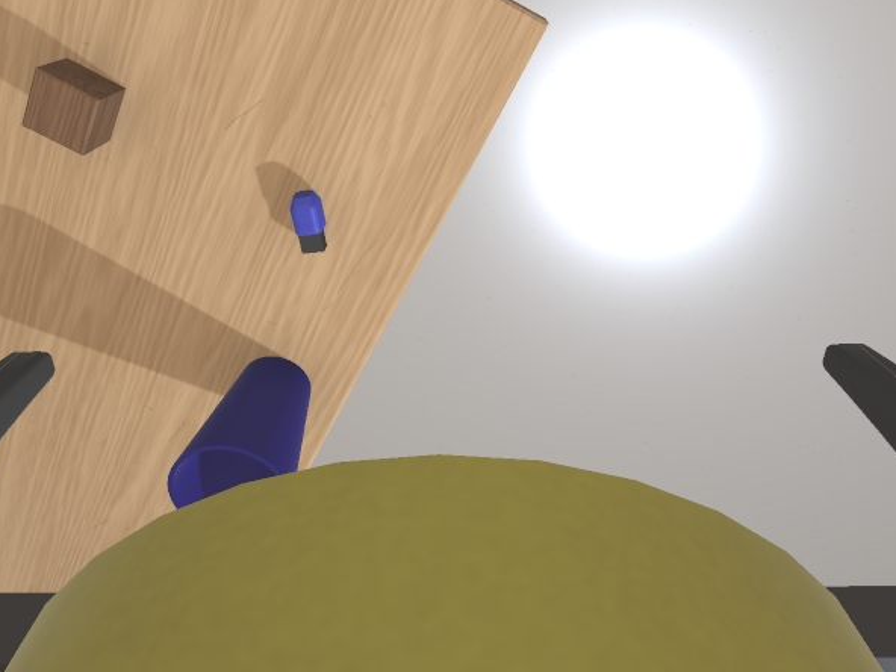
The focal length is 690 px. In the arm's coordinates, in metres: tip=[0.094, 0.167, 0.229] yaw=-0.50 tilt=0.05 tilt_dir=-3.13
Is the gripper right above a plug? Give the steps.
Plug: pixel (309, 221)
Spot straight below the gripper: (462, 41)
Gap right in the picture ≈ -0.089 m
Gap up in the picture ≈ -0.098 m
Picture right, in the arm's axes = (cos(yaw), sin(yaw)) = (cos(-0.50), sin(-0.50)) = (0.878, -0.479)
Picture up, in the arm's axes = (-sin(yaw), cos(yaw)) = (0.479, 0.878)
Move = gap right × picture right + gap up × picture up = -0.089 × (0.878, -0.479) + (-0.098) × (0.479, 0.878) = (-0.125, -0.043) m
Goal = tip + move = (0.094, 0.167) + (-0.125, -0.043) = (-0.031, 0.124) m
Distance to move = √((-0.125)² + (-0.043)²) = 0.132 m
Lined up (within 0.02 m)? 0.132 ≥ 0.02, so no
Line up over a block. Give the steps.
Block: pixel (73, 105)
Spot straight below the gripper: (462, 41)
Gap right in the picture ≈ -0.207 m
Gap up in the picture ≈ -0.028 m
Picture right, in the arm's axes = (cos(yaw), sin(yaw)) = (cos(-0.50), sin(-0.50)) = (0.878, -0.479)
Picture up, in the arm's axes = (-sin(yaw), cos(yaw)) = (0.479, 0.878)
Move = gap right × picture right + gap up × picture up = -0.207 × (0.878, -0.479) + (-0.028) × (0.479, 0.878) = (-0.195, 0.075) m
Goal = tip + move = (0.094, 0.167) + (-0.195, 0.075) = (-0.101, 0.242) m
Distance to move = √((-0.195)² + 0.075²) = 0.209 m
Lined up before the move (within 0.02 m)? 0.209 ≥ 0.02, so no
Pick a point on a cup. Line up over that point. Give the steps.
Cup: pixel (245, 427)
Spot straight below the gripper: (462, 41)
Gap right in the picture ≈ -0.123 m
Gap up in the picture ≈ -0.199 m
Picture right, in the arm's axes = (cos(yaw), sin(yaw)) = (cos(-0.50), sin(-0.50)) = (0.878, -0.479)
Picture up, in the arm's axes = (-sin(yaw), cos(yaw)) = (0.479, 0.878)
Move = gap right × picture right + gap up × picture up = -0.123 × (0.878, -0.479) + (-0.199) × (0.479, 0.878) = (-0.203, -0.116) m
Goal = tip + move = (0.094, 0.167) + (-0.203, -0.116) = (-0.109, 0.051) m
Distance to move = √((-0.203)² + (-0.116)²) = 0.234 m
Lined up before the move (within 0.02 m)? 0.234 ≥ 0.02, so no
